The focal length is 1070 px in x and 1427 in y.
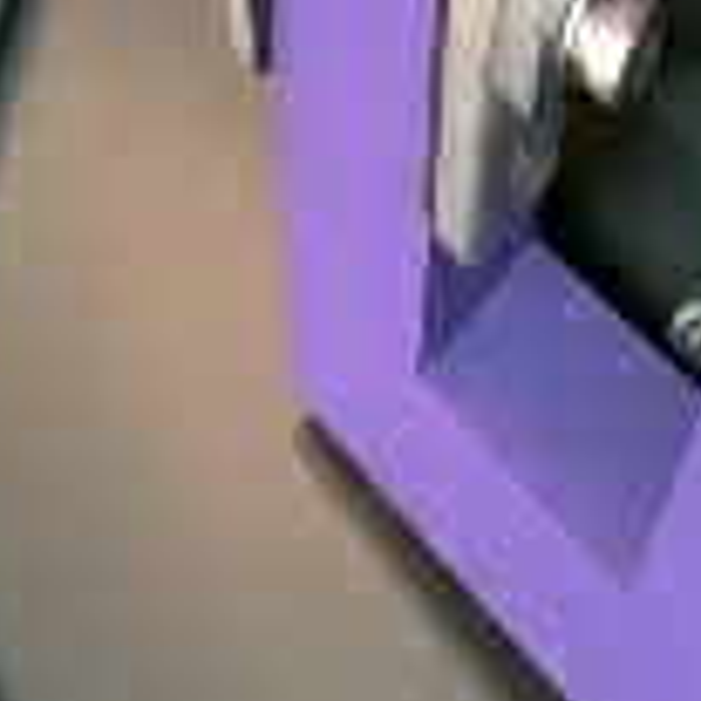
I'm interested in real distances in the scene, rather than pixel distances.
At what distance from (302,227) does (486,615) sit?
61mm

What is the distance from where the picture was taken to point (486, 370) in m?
0.17

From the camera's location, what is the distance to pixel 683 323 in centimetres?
18.6

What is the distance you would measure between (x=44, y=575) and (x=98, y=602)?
0.91 inches

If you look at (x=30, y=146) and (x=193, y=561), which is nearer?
(x=193, y=561)

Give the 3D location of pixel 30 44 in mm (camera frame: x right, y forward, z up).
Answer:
(-91, 297, 65)

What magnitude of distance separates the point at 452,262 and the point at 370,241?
0.48 inches

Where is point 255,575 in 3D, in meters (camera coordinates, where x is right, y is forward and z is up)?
(-0.023, 0.261, -0.041)

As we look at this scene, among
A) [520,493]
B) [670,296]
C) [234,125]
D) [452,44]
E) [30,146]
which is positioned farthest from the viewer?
[30,146]

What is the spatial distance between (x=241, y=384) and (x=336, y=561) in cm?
4.1

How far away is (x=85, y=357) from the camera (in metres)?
0.29

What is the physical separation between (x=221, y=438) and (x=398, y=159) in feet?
0.44

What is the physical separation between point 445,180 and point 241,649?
15.3cm

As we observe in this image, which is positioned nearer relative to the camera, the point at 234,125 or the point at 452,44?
the point at 452,44

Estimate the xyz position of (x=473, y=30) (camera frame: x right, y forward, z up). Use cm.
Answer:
(1.3, 11.7, 2.6)

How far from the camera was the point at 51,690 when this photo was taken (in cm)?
30.8

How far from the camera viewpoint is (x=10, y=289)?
1.013ft

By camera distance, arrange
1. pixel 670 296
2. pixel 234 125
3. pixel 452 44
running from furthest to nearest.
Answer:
pixel 234 125 → pixel 670 296 → pixel 452 44

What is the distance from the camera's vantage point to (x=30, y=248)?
30.2cm

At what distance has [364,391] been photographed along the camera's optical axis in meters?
0.18

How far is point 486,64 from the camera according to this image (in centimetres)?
11.8

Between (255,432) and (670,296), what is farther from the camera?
(255,432)

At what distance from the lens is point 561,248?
204 millimetres
